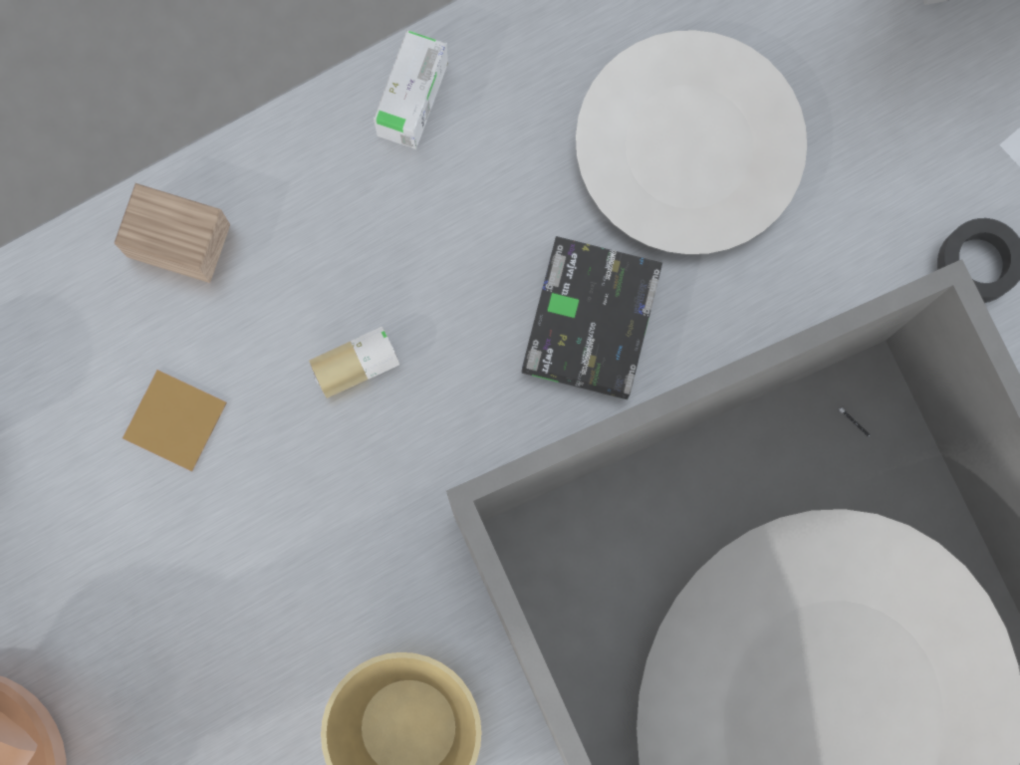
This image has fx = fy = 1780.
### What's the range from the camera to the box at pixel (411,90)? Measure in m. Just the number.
1.095

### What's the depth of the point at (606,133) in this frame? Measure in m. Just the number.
1.120

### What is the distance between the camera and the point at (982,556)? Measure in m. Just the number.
1.089

